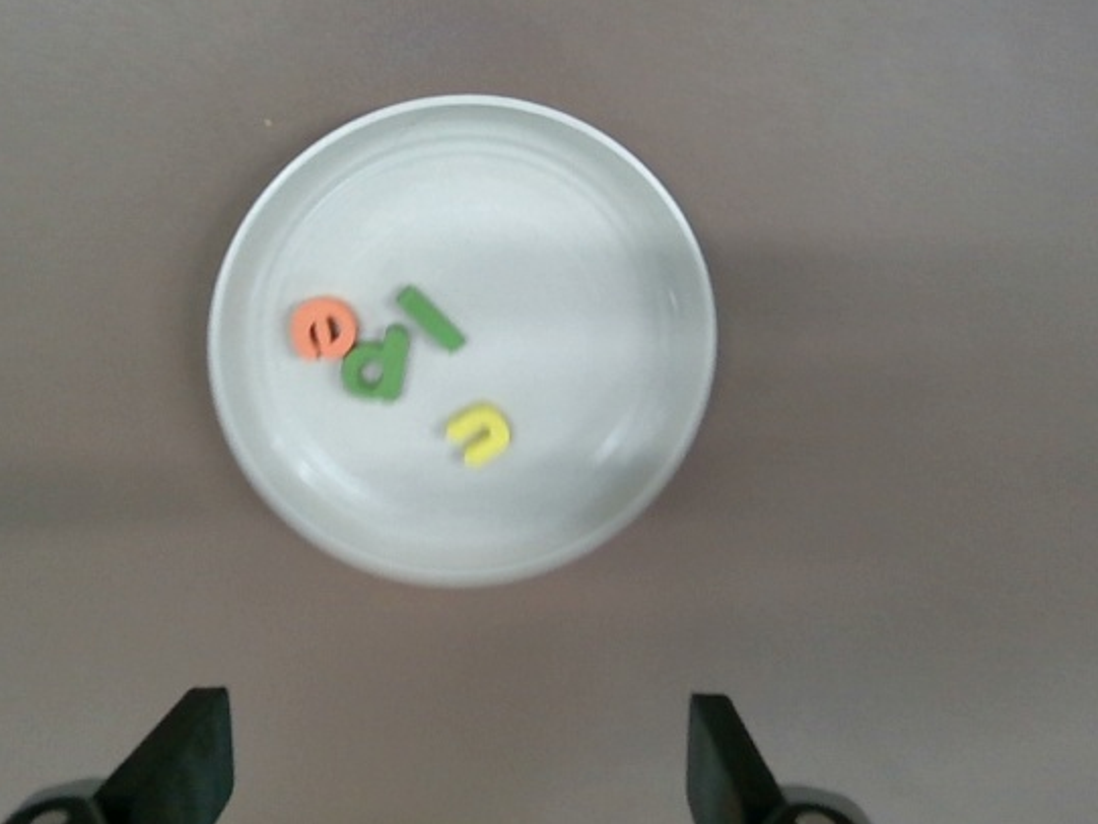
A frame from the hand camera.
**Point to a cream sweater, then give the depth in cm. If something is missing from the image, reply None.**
None

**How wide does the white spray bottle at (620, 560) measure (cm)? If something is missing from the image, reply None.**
None

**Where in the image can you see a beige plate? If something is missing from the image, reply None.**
(636, 445)

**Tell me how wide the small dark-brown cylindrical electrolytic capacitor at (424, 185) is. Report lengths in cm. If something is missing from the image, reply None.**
None

